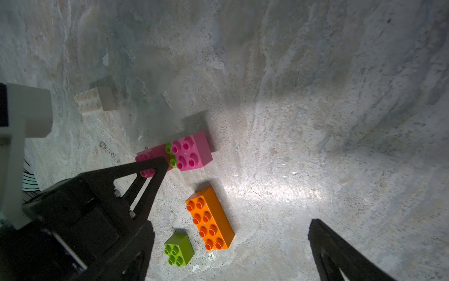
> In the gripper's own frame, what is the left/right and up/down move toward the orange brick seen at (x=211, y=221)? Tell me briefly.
Shift 0.8 inches to the left and 2.9 inches down.
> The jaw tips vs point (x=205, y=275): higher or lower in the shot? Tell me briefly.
In the shot, the jaw tips appear higher than point (x=205, y=275).
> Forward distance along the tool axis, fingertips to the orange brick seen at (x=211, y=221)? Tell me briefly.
2.4 inches in the pointing direction.
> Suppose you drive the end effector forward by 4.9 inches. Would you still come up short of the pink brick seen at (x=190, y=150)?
No
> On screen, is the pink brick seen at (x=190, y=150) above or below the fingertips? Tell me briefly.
The pink brick seen at (x=190, y=150) appears above the fingertips in the photo.
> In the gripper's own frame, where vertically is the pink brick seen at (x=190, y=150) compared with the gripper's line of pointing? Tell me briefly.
Estimate: 0.2 inches up.
